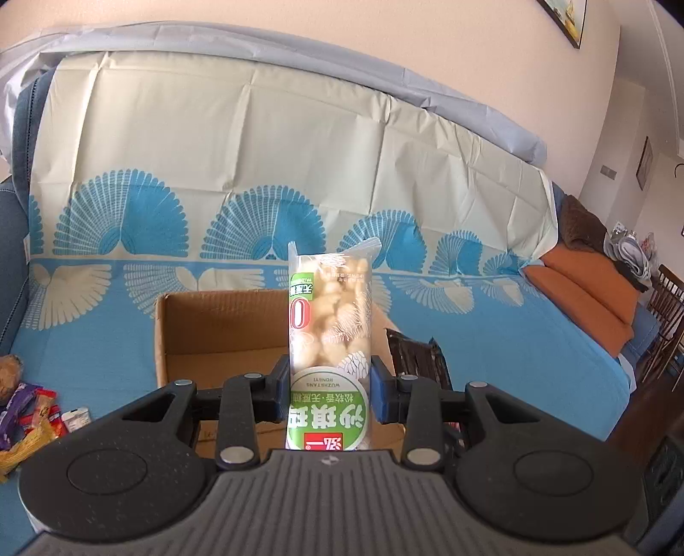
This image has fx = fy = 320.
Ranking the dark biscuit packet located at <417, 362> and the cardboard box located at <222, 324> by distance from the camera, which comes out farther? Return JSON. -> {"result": "cardboard box"}
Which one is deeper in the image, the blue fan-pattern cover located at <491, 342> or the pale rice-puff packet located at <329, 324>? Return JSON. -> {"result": "blue fan-pattern cover"}
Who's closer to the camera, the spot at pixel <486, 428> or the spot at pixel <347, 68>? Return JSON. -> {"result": "spot at pixel <486, 428>"}
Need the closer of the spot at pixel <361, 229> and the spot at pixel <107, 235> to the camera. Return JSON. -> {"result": "spot at pixel <107, 235>"}
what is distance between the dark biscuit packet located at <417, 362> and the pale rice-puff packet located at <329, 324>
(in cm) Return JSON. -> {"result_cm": 10.2}
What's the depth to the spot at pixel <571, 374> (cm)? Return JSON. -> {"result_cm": 64.2}
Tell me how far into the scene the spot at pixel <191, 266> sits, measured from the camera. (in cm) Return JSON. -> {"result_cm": 56.1}
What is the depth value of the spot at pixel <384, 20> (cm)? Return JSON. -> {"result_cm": 63.5}
